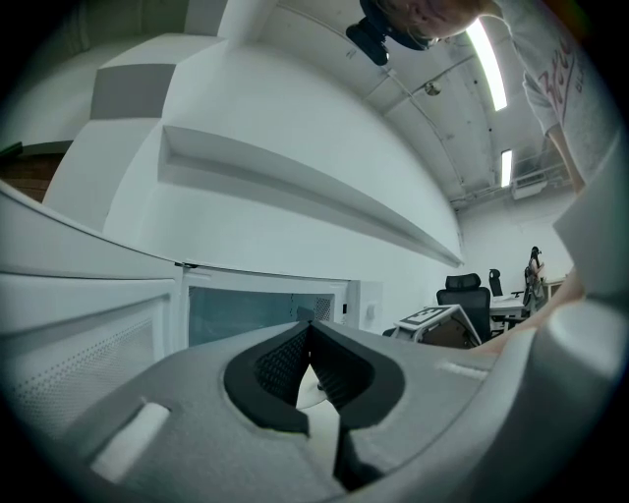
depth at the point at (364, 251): 0.916 m.
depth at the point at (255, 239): 0.581 m.
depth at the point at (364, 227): 0.961 m.
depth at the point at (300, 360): 0.089 m.
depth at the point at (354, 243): 0.882 m.
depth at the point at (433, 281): 1.610 m.
